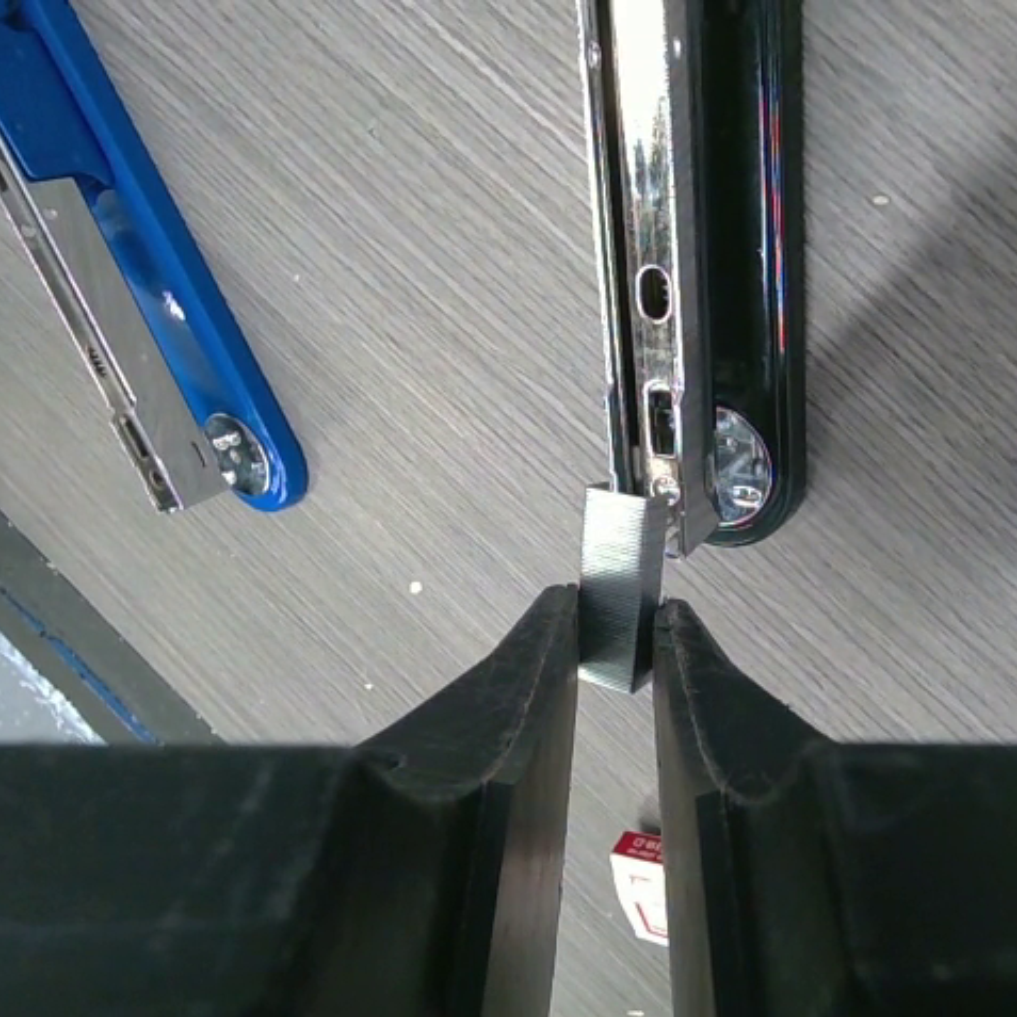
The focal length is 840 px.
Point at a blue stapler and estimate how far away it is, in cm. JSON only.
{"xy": [203, 427], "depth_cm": 25.7}
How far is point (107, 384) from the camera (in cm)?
23.0
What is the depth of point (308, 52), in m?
0.189
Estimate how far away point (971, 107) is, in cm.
13.2
